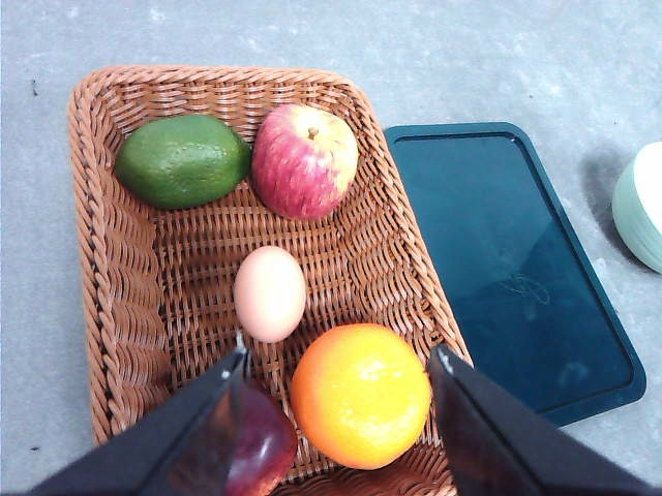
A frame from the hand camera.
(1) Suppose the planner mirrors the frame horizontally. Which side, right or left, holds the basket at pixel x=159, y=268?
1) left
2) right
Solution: 2) right
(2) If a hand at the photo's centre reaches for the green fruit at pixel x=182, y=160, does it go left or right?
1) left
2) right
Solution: 1) left
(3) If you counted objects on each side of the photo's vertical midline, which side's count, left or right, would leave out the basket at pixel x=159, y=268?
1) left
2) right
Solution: 2) right
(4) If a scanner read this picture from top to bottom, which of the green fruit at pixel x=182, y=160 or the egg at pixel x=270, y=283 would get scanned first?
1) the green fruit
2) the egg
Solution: 1) the green fruit
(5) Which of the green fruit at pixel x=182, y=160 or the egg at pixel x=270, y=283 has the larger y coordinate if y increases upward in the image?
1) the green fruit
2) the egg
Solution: 1) the green fruit
